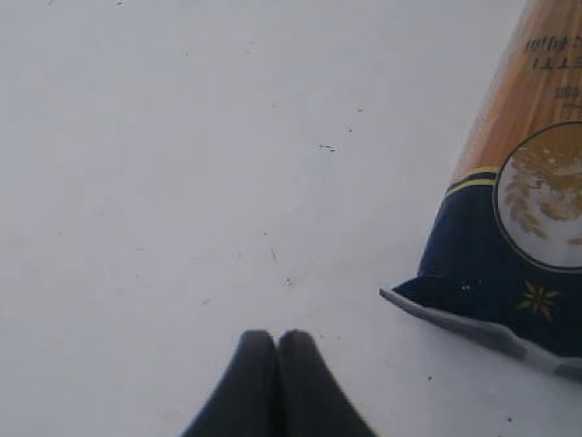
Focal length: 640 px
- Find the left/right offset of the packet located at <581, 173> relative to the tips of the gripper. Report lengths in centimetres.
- 11.9 centimetres to the right
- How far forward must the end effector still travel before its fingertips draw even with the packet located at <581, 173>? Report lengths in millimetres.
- approximately 136 millimetres
